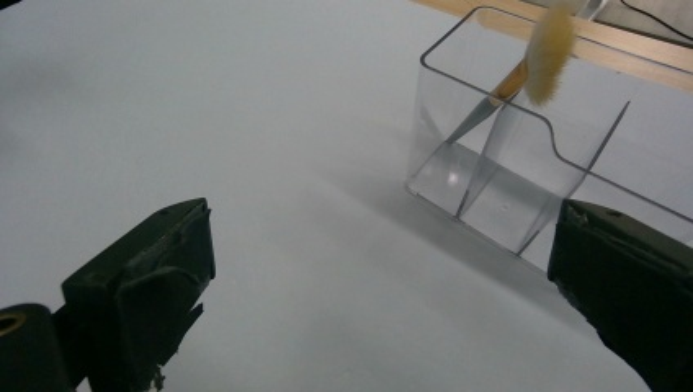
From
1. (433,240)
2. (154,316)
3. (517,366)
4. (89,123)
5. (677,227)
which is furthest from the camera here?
(89,123)

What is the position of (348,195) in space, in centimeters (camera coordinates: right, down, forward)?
(0.2, 0.0, 24.5)

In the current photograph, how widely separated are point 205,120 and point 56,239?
13.4 cm

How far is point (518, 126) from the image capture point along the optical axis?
0.15 meters

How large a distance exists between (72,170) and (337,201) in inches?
8.22

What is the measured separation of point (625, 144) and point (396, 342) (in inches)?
8.66

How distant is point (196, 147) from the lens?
278 mm

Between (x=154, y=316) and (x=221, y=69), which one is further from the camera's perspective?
(x=221, y=69)

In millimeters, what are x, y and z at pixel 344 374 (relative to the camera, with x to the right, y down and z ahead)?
(-1, 93, 184)

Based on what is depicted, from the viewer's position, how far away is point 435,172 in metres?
0.21

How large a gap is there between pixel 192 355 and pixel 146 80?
25.6cm

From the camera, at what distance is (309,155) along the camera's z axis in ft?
0.87

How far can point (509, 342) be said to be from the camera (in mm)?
188

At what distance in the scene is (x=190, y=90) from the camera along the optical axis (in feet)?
1.04

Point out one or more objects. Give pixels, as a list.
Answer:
- clear organizer (525,173)

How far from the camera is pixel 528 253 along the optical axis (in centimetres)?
20.9

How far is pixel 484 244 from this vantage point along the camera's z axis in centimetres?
21.9

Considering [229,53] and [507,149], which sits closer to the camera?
[507,149]
